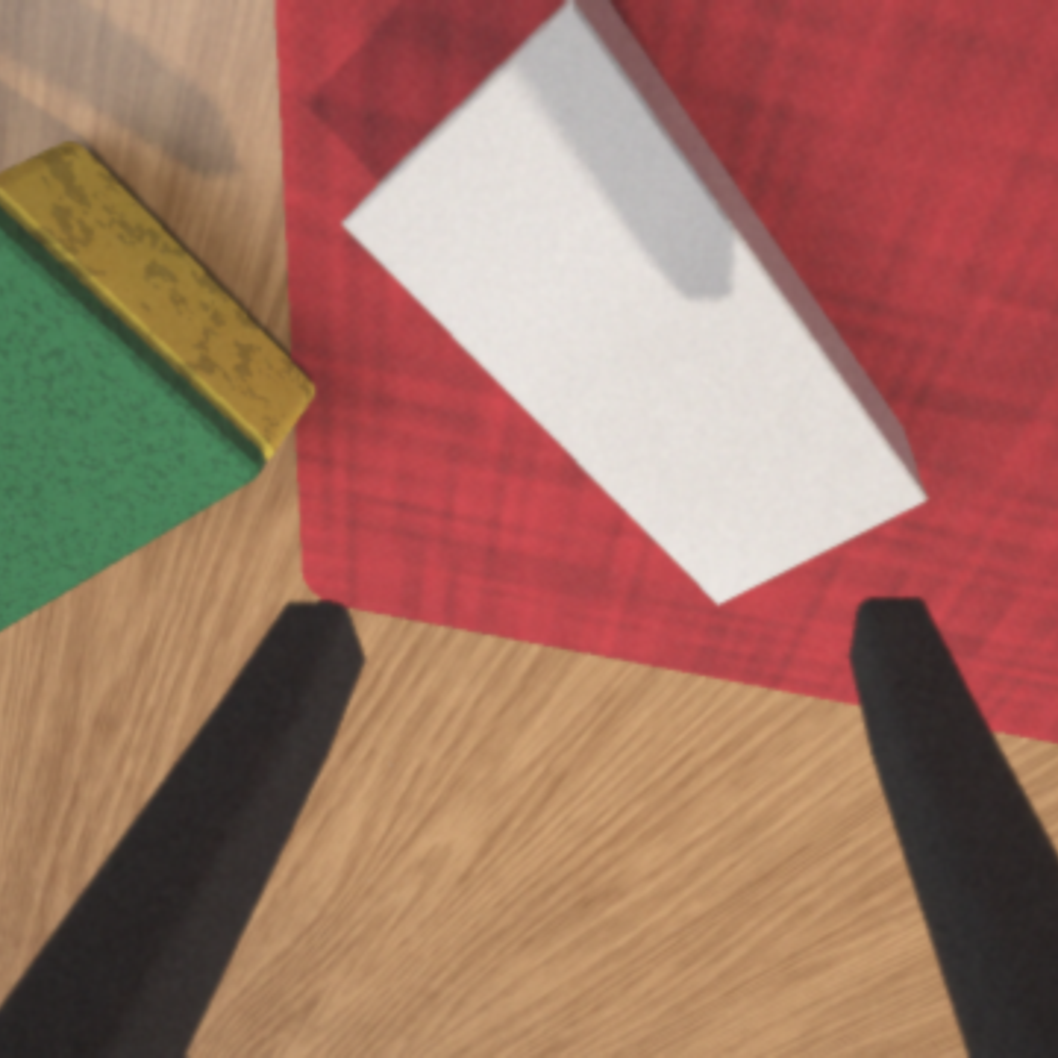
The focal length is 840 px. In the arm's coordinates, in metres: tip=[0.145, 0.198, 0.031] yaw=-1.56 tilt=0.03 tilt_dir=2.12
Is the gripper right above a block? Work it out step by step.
Block: pixel (642, 307)
Spot straight below the gripper: (630, 399)
Error right in the picture ≈ 0.002 m
Error up in the picture ≈ 0.017 m
Picture right, in the arm's axes = (cos(yaw), sin(yaw)) = (cos(-1.56), sin(-1.56)) = (0.011, -1.000)
Picture up, in the arm's axes = (-sin(yaw), cos(yaw)) = (1.000, 0.011)
Move = error right · picture right + error up · picture up = 0.002 · (0.011, -1.000) + 0.017 · (1.000, 0.011) = (0.017, -0.002) m
Goal = tip + move = (0.145, 0.198) + (0.017, -0.002) = (0.162, 0.196) m
Distance to move = √(0.017² + (-0.002)²) = 0.017 m
Lined up (within 0.02 m)? 0.017 < 0.02, so yes
